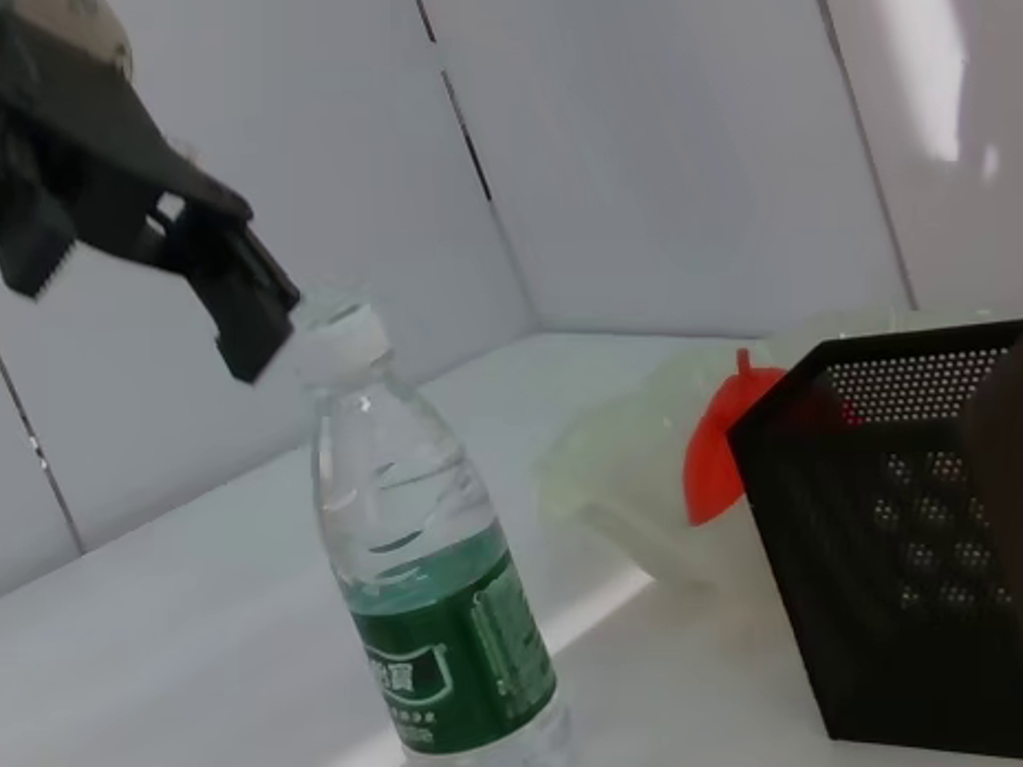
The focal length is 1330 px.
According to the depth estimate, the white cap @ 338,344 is 44.0 cm from the camera.
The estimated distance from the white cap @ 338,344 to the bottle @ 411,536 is 6.8 cm.
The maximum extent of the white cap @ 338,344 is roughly 3.2 cm.
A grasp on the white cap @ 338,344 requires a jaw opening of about 2.2 cm.
